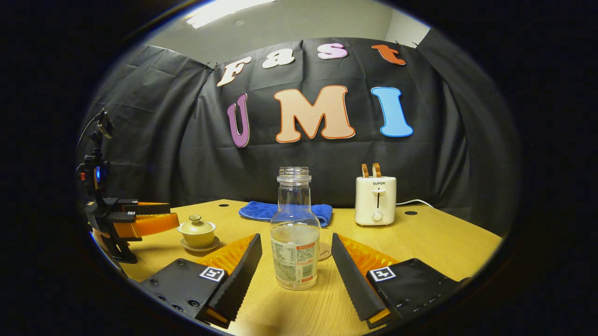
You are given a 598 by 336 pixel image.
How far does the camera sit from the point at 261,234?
1.160ft

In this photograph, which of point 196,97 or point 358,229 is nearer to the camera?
point 358,229

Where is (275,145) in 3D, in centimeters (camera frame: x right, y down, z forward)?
(-11.3, -15.1, 73.1)

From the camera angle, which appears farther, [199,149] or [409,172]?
[199,149]

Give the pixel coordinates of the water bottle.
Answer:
(295,233)

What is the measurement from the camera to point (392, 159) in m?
0.548

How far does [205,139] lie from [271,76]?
64.9 cm

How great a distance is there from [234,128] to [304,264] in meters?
0.878

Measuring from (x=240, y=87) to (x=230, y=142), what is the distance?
457mm

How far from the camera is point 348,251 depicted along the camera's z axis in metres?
0.103

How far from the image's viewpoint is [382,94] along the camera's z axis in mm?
536

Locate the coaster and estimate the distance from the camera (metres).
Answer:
(325,252), 0.248 metres

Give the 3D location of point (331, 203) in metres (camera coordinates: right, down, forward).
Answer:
(0.150, 0.164, 0.654)

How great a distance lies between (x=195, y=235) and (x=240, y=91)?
0.992 meters

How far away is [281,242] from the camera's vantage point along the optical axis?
0.462ft

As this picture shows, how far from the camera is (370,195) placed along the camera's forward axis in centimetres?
38.0

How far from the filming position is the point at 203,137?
2.881 ft

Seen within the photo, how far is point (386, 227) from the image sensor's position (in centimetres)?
35.4
